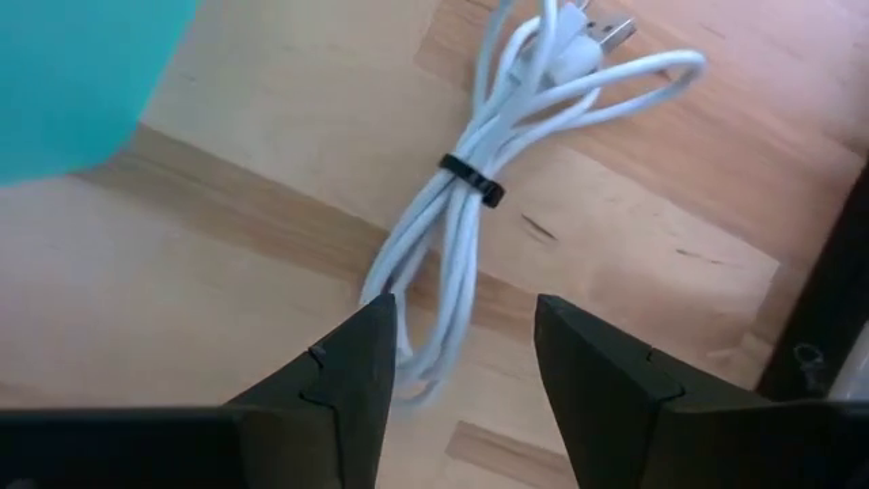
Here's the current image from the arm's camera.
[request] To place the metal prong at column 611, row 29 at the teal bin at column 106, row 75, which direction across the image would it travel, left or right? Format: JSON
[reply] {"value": "left"}
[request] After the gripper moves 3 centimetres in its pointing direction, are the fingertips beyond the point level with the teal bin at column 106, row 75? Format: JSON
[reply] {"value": true}
